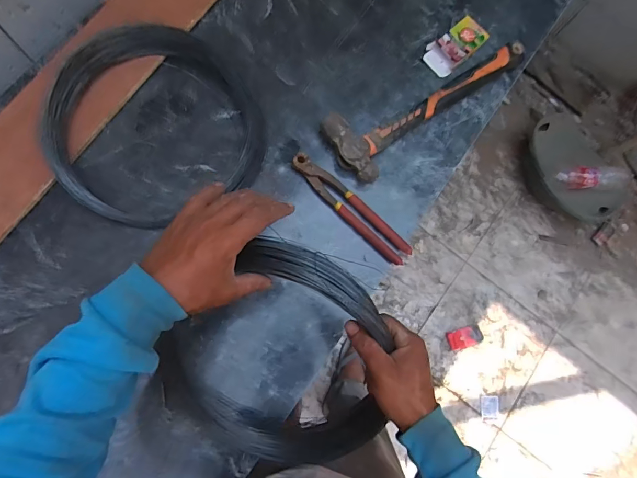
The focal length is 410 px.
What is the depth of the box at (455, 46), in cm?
67.4
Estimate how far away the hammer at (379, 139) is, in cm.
63.0
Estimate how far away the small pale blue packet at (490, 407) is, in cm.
136.5
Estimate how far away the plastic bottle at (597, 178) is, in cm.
146.3
